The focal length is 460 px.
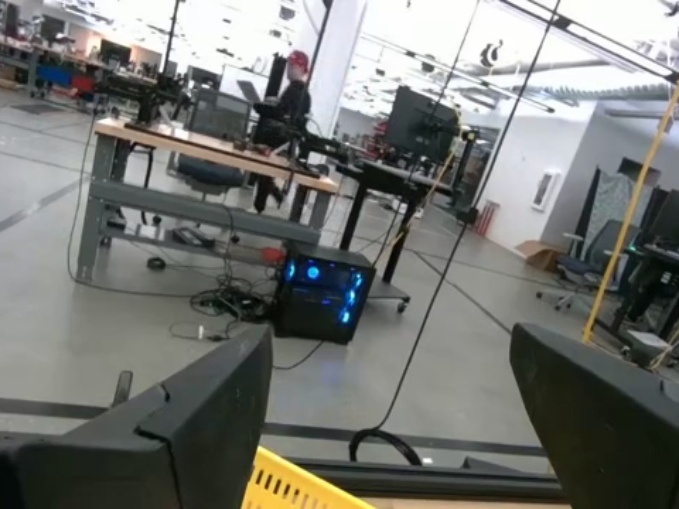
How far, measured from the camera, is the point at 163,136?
2146 mm

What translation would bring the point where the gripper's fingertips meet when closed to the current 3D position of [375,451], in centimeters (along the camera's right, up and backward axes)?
(12.9, -74.4, -164.9)

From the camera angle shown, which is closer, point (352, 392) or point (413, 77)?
point (352, 392)

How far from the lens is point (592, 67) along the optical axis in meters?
5.093

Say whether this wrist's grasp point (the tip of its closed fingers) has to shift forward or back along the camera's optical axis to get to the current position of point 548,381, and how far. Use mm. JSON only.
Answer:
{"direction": "back", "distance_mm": 20}

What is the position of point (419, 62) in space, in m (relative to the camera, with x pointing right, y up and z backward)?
(0.835, 1.994, -4.764)

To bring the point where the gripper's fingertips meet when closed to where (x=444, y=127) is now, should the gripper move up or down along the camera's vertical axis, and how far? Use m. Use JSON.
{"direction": "up", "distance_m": 0.848}

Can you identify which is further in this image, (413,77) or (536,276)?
(536,276)

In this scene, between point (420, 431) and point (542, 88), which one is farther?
point (542, 88)

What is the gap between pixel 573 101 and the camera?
5.333m

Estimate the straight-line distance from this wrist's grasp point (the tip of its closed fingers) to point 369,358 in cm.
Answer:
257.6

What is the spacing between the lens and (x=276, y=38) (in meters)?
4.497

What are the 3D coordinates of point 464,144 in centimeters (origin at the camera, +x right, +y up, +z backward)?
(83.7, 73.0, -304.7)

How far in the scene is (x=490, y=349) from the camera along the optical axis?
3.233 m

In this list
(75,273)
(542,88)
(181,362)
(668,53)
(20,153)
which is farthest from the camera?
(542,88)

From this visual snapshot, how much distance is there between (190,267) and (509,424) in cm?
214.8

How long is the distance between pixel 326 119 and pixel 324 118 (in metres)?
0.018

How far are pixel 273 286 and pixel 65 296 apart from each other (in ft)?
3.890

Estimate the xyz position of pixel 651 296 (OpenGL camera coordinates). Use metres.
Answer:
(2.997, -0.402, -4.305)

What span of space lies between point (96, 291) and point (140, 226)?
2.166 feet

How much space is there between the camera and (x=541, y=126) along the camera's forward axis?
5.657 meters

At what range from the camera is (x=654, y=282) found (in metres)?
4.246

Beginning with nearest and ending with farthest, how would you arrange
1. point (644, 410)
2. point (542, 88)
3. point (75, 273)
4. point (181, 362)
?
point (644, 410)
point (181, 362)
point (75, 273)
point (542, 88)

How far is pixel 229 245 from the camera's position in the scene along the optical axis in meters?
3.128

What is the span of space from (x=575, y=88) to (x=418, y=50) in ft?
6.395

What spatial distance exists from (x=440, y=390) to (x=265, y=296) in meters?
1.180

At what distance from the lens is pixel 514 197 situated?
584.7 cm
